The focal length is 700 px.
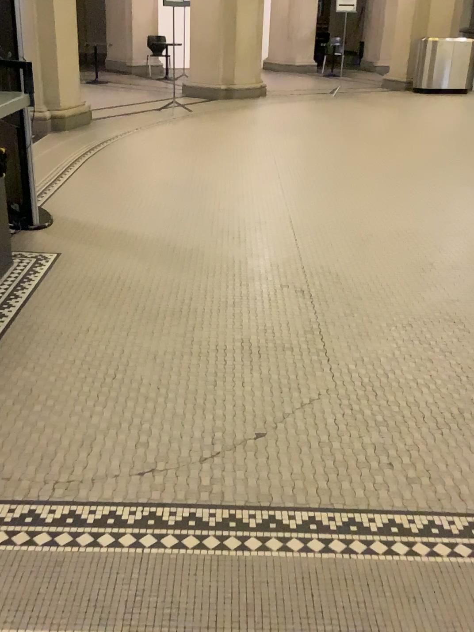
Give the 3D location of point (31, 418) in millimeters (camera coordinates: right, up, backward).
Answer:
(-778, -388, -2657)

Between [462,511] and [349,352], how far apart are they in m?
1.15

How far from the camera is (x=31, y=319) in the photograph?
3501 millimetres

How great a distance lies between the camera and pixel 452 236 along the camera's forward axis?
196 inches

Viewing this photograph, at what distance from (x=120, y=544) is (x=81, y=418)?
72cm

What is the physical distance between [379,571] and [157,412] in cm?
109

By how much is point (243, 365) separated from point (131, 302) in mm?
899

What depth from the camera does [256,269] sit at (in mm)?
4260

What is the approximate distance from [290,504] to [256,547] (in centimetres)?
23

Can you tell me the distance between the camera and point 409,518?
7.27ft

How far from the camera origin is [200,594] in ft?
6.23

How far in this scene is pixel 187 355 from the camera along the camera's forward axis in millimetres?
3193

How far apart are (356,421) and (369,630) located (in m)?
1.01

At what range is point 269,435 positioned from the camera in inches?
103

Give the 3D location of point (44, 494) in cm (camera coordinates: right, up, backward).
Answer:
(-62, -57, -225)

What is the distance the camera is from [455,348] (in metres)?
3.37

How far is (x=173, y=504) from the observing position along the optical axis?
7.31 feet

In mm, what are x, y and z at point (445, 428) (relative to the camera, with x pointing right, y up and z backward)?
(804, -433, -2712)
